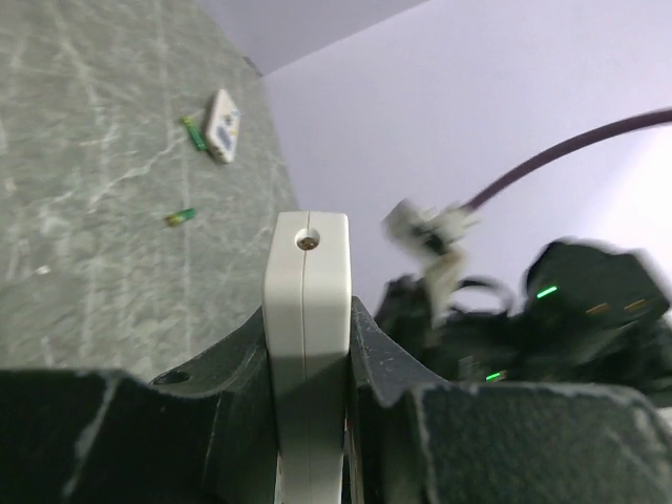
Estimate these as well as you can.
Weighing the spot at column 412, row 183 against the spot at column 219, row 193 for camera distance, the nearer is the spot at column 219, row 193.
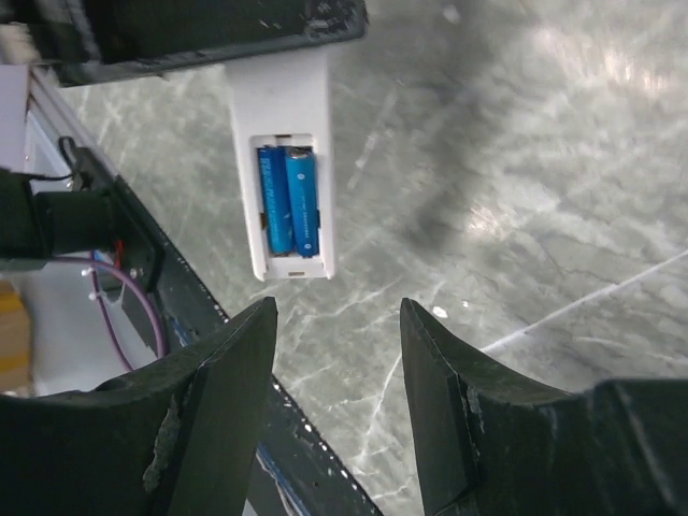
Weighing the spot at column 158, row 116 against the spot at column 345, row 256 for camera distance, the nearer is the spot at column 345, row 256.
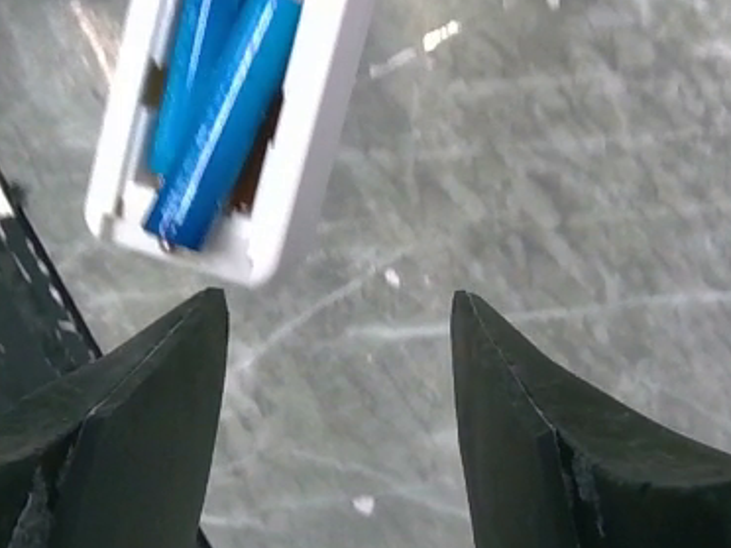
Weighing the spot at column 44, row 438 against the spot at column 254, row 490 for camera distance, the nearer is the spot at column 44, row 438.
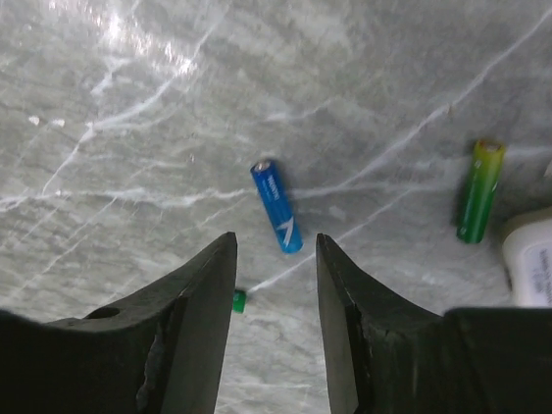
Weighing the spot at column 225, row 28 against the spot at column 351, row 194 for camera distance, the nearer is the spot at column 225, row 28.
